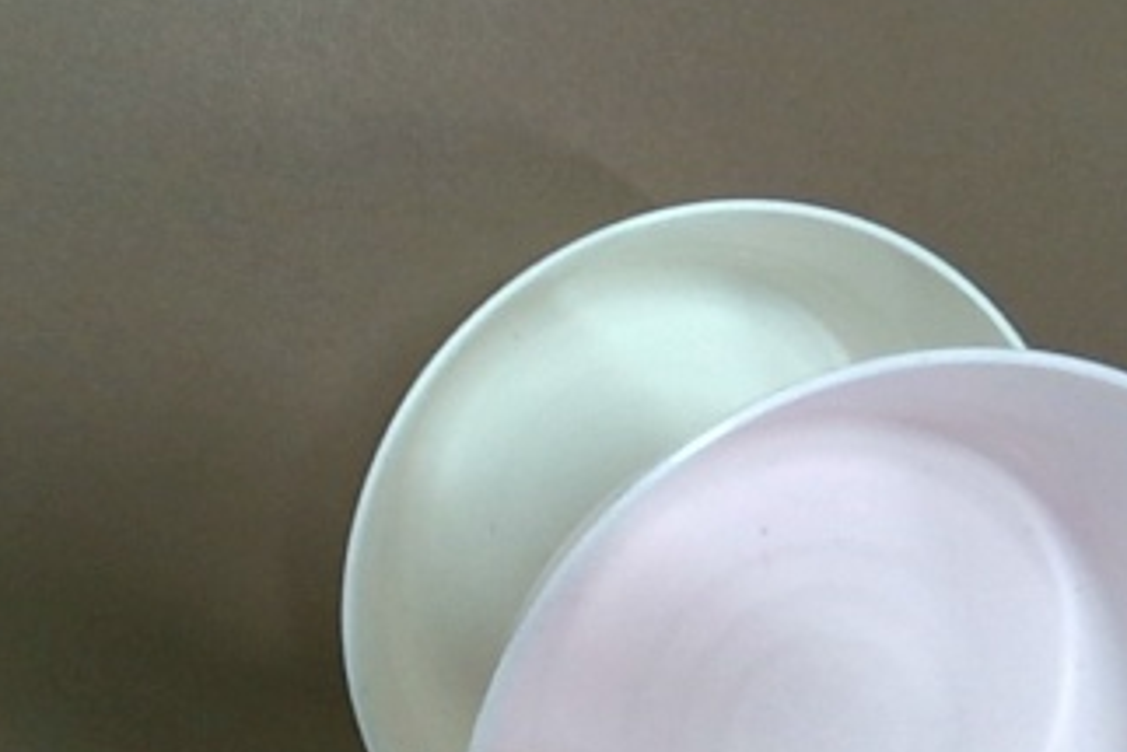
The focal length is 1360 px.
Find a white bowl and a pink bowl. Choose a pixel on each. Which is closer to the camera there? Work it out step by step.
White bowl: at (582, 428), depth ≈ 23.2 cm
Pink bowl: at (960, 746), depth ≈ 18.5 cm
Compare the depths: 18.5 < 23.2
Answer: pink bowl
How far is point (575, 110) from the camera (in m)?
0.235
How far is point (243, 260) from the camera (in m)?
0.225
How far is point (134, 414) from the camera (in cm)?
22.4
